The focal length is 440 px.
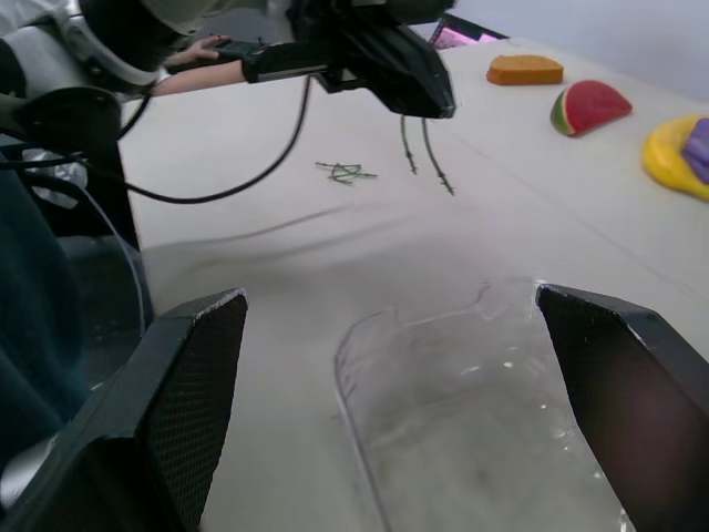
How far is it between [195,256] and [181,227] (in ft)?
0.151

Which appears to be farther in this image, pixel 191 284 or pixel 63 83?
pixel 191 284

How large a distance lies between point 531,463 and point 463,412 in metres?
0.045

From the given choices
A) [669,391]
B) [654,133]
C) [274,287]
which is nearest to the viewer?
[669,391]

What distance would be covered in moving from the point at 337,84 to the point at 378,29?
4.2cm

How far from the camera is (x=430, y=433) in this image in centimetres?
25.7

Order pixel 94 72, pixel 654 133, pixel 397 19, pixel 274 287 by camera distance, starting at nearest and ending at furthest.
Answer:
pixel 397 19 → pixel 94 72 → pixel 274 287 → pixel 654 133

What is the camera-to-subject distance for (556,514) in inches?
8.86

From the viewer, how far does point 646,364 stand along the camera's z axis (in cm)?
6.6

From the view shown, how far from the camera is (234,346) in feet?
0.303

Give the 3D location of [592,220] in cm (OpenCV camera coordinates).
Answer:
(22.6, -4.4, 41.4)

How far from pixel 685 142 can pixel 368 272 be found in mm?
398

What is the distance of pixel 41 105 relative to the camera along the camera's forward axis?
253mm

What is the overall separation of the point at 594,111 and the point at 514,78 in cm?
15.0

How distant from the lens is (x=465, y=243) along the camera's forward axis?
38.7cm

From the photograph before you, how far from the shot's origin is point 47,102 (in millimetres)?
252

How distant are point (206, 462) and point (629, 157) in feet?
1.886

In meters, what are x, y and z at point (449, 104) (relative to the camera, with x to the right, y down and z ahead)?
(0.040, -0.070, 0.188)

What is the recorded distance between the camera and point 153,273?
0.363m

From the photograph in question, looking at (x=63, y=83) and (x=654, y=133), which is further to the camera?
(x=654, y=133)

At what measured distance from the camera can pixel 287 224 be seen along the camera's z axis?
40.8 cm

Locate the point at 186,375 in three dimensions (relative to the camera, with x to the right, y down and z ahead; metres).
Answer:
(-0.026, 0.017, 0.066)

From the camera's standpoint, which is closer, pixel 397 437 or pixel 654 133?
pixel 397 437
